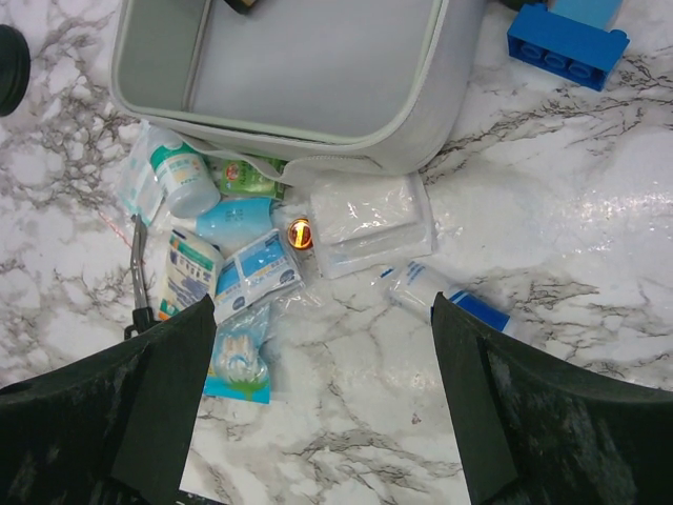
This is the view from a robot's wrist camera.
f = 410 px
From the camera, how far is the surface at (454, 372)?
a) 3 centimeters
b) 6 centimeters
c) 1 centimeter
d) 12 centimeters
d
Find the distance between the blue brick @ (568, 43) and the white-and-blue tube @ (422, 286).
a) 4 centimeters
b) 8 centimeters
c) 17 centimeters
c
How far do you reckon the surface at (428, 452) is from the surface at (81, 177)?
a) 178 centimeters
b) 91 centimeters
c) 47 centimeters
c
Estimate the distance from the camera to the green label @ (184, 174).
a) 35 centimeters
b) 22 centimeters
a
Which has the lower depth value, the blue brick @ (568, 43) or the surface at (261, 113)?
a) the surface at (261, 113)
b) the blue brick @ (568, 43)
b
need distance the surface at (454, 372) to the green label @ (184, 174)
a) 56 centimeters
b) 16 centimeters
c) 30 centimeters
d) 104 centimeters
c
